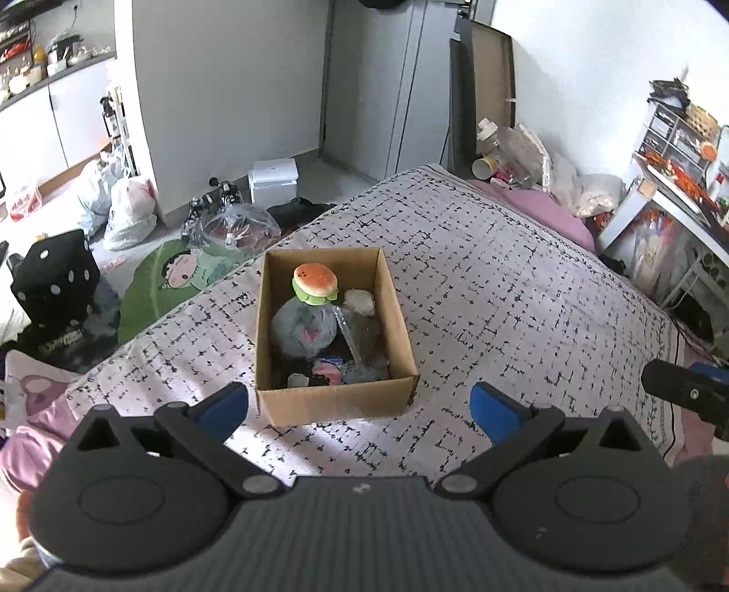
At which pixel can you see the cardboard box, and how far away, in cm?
x=335, y=402, 31 cm
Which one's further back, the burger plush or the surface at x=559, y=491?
the burger plush
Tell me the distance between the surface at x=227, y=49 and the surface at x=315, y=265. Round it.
roughly 115 cm
